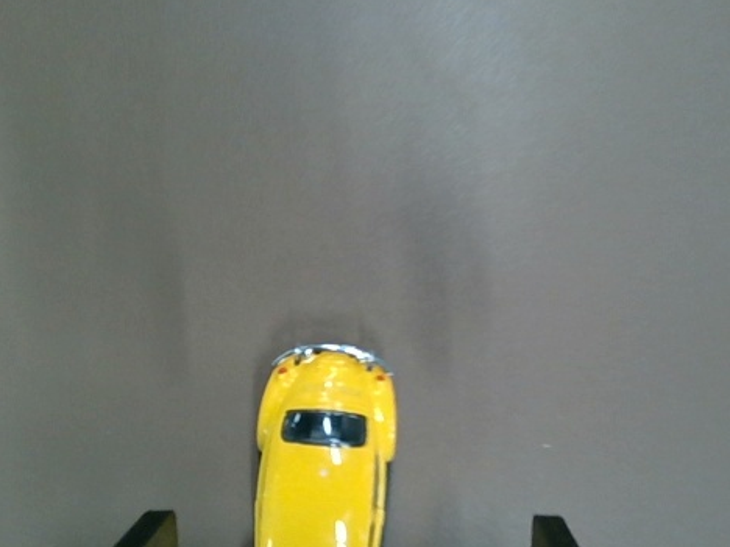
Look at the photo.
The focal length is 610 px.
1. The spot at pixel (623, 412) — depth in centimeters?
About 21.5 cm
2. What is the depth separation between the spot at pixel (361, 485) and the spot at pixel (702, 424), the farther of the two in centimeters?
About 3.6 cm
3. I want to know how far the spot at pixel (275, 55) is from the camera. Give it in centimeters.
About 21.7 cm
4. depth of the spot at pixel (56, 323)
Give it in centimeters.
About 21.4 cm
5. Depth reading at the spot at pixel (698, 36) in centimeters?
About 21.8 cm
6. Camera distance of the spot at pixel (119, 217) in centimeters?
About 21.5 cm
